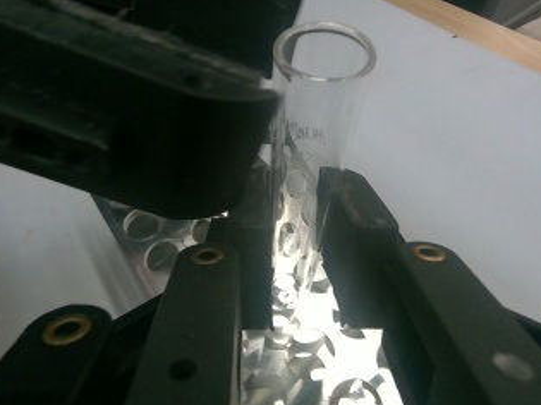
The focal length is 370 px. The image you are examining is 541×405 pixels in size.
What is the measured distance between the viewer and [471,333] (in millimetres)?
54

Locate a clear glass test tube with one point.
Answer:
(315,126)

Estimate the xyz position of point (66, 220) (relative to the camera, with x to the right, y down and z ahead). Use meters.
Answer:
(-0.146, 0.013, 0.264)

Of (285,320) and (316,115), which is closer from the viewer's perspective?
(316,115)

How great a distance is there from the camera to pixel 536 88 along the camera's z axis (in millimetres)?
351

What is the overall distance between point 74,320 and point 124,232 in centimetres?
11.6

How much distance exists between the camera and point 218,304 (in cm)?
6.1

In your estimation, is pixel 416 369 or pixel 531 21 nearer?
pixel 416 369

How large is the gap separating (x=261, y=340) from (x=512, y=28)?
1.977 meters

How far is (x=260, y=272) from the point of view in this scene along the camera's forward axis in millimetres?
82

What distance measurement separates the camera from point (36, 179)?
0.946 feet

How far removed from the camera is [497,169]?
0.949 ft

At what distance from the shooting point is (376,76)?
0.367 meters

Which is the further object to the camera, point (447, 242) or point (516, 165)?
point (516, 165)

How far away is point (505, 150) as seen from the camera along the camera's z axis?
0.991 ft

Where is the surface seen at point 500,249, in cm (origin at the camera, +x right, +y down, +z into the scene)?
(15.2, 3.1, 24.5)

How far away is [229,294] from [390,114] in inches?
12.07

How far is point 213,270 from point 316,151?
1.17 inches
